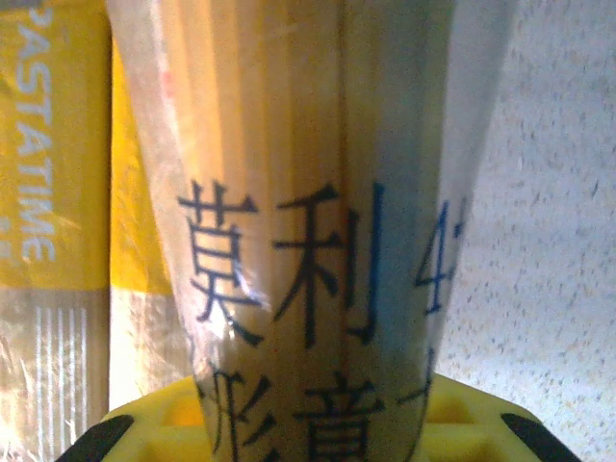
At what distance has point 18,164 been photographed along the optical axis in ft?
0.610

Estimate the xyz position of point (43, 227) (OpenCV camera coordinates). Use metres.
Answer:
(-0.138, -0.004, 0.193)

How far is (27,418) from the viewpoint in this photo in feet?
0.682

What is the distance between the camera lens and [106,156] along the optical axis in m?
0.201

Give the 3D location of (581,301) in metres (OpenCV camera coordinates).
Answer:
(0.159, 0.039, 0.217)

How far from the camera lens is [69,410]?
8.33 inches

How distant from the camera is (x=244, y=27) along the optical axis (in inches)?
1.79

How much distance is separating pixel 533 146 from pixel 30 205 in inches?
10.57

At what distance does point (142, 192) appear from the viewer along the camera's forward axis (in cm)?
19.0

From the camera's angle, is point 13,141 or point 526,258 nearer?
point 13,141

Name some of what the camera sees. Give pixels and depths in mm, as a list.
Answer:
- pack [308, 192]: 49 mm

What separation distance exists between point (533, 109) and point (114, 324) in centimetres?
26.2

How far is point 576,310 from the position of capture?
0.715 feet

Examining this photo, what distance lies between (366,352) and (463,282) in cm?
18.3

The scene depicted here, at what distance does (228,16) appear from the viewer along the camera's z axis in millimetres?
45

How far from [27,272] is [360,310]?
21.2cm

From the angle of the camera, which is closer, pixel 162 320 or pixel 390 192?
pixel 390 192

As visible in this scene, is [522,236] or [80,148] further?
[522,236]
